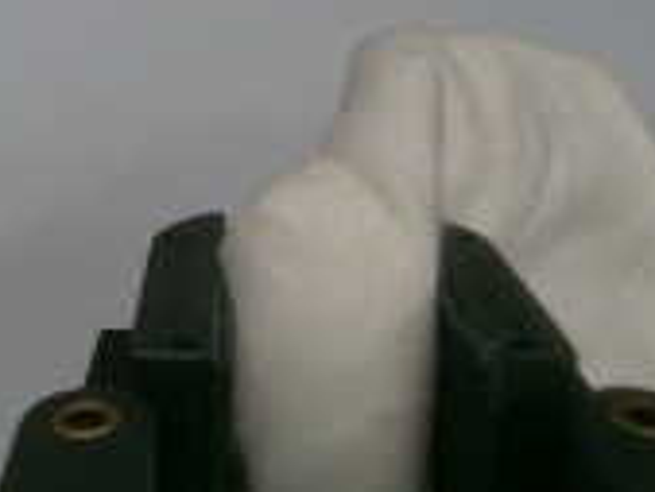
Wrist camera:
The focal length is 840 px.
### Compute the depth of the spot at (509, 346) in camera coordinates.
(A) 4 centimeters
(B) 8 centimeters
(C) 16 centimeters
(B)

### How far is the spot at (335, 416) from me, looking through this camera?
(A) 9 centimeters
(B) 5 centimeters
(A)

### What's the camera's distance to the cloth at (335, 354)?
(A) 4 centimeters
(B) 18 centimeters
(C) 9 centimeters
(C)

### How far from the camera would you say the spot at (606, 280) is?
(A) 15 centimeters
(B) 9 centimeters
(A)

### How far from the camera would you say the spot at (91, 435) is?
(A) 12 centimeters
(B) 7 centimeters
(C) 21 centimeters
(B)

